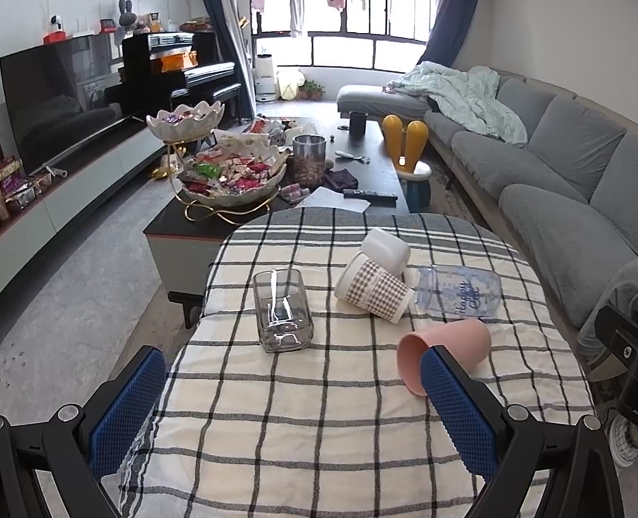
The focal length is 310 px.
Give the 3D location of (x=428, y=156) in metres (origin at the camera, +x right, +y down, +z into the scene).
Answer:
(0.891, -0.811, 2.270)

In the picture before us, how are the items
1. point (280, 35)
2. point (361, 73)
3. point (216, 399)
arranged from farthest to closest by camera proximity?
1. point (361, 73)
2. point (280, 35)
3. point (216, 399)

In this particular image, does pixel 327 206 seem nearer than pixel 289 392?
No

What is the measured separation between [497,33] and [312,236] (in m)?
3.389

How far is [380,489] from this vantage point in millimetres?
234

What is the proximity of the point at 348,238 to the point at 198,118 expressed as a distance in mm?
420

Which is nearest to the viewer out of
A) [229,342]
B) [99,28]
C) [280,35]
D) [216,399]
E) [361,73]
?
[216,399]

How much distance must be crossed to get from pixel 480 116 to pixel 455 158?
1.574 feet

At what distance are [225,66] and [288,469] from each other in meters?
3.209

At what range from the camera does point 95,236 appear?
53.53 inches

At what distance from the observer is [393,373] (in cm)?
34.3

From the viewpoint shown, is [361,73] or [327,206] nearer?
[327,206]

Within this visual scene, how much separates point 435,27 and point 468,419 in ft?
11.660

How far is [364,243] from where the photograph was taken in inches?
17.55

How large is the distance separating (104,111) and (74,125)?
0.357m

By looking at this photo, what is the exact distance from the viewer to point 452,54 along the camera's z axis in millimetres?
2519

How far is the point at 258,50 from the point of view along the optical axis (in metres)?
3.799

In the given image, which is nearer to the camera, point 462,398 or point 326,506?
point 462,398

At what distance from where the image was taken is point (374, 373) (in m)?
0.344

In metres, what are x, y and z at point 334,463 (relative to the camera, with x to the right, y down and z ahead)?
(0.020, 0.201, 0.256)

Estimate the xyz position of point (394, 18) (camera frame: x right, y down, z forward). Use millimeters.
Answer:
(1185, -3453, 3367)

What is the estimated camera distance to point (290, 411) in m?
0.301

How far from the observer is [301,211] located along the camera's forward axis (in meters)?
0.613
